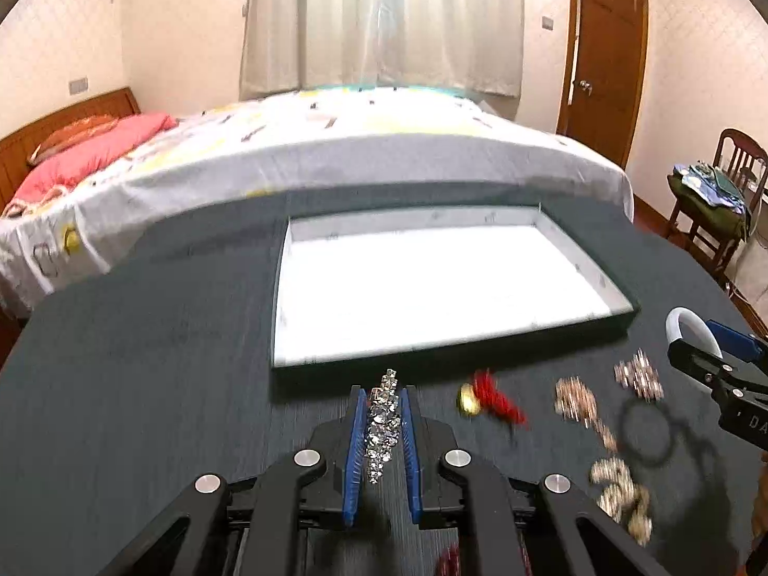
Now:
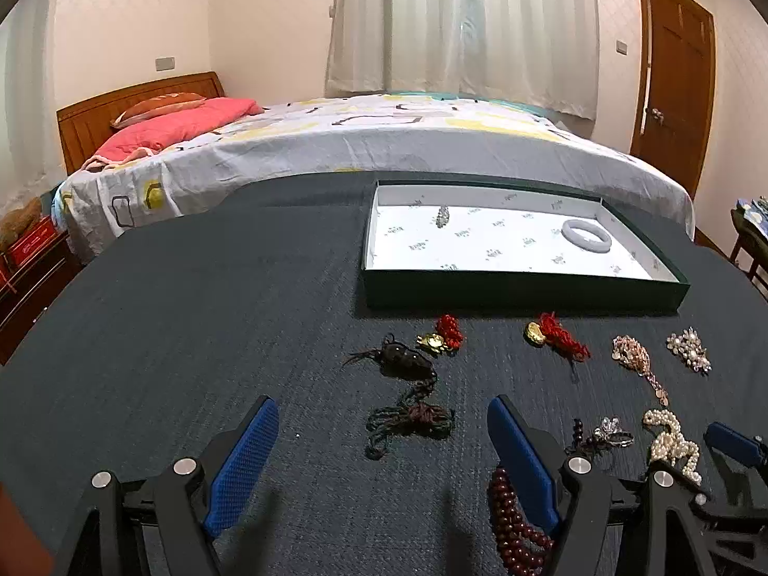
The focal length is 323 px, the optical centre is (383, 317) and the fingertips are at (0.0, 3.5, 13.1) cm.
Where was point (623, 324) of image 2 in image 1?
[567, 364]
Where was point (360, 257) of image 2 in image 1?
[269, 336]
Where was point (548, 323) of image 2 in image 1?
[482, 385]
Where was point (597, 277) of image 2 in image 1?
[534, 332]
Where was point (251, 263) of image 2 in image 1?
[163, 341]
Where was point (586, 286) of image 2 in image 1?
[525, 337]
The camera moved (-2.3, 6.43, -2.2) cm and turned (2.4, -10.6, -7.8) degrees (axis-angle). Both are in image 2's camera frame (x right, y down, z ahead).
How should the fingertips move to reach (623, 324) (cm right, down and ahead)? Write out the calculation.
Match in image 1: (567, 364)
Lens distortion: too large to triangulate
Depth by eye ≈ 22.4 cm
Right of the camera ≈ 20.9 cm
Down from the camera ≈ 0.7 cm
From the fingertips = (right, down, depth) - fingertips = (20.9, 0.7, 22.4) - (0.0, 3.5, 13.1) = (20.9, -2.8, 9.3) cm
Would the fingertips close on that exact spot? no
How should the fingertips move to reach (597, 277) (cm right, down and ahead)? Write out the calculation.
Match in image 1: (534, 332)
Lens distortion: too large to triangulate
Depth by eye ≈ 21.4 cm
Right of the camera ≈ 16.9 cm
Down from the camera ≈ -3.1 cm
From the fingertips = (right, down, depth) - fingertips = (16.9, -3.1, 21.4) - (0.0, 3.5, 13.1) = (16.9, -6.6, 8.3) cm
Would the fingertips close on that exact spot? no
